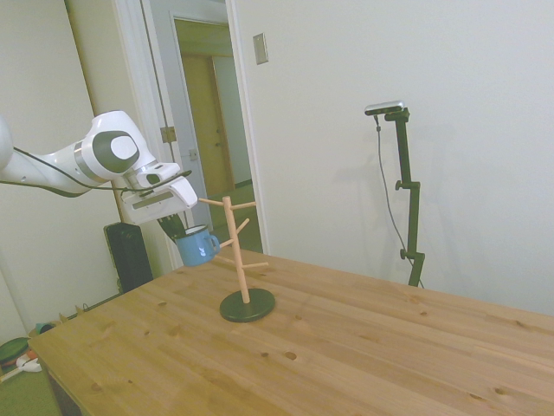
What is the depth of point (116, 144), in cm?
66.2
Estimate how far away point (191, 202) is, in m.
0.76
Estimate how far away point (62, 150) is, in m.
0.67
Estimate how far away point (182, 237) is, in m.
0.83
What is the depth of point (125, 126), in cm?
72.4
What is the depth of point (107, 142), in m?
0.65
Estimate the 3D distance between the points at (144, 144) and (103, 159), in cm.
13.6
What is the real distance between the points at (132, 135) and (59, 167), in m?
0.15
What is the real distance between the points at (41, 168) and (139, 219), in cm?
24.1
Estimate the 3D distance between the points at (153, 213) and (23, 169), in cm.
26.8
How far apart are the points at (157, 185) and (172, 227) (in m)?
0.12
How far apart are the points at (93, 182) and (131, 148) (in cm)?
9.8
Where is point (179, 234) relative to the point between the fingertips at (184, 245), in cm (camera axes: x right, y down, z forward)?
-0.6, -3.0, -2.5
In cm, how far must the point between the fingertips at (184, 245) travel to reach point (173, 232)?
4.7
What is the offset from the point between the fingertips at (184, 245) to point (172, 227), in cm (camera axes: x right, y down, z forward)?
-2.0, -4.7, -3.2
